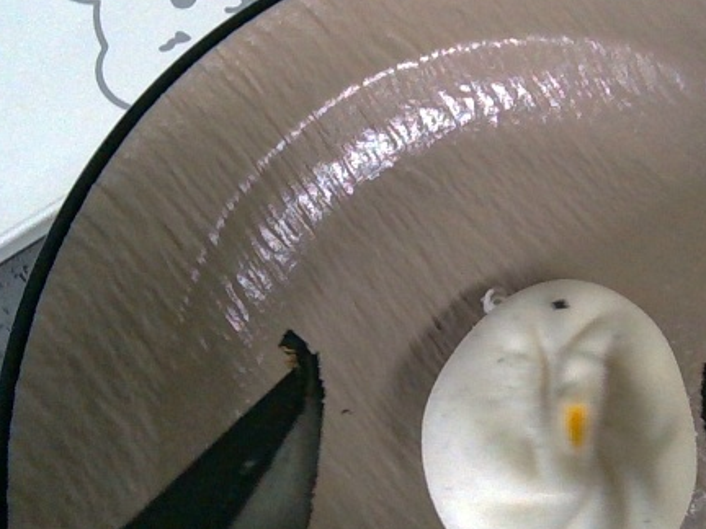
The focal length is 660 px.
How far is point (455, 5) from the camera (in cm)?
16.3
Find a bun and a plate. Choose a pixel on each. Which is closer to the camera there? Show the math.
Bun: at (561, 438), depth ~ 11.8 cm
Plate: at (579, 123), depth ~ 16.8 cm
Compare the depths: 11.8 < 16.8
Closer to the camera: bun
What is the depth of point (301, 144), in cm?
16.0
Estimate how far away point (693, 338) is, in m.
0.15
